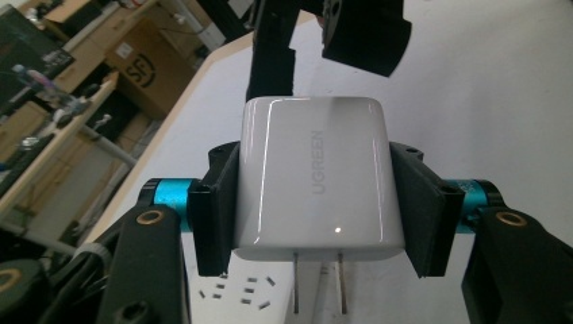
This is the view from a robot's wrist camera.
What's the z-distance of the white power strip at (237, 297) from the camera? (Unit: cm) That's 17.8 centimeters.
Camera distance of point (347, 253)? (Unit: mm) Around 87 millimeters.
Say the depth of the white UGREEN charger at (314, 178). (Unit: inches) Somewhere near 3.7 inches.
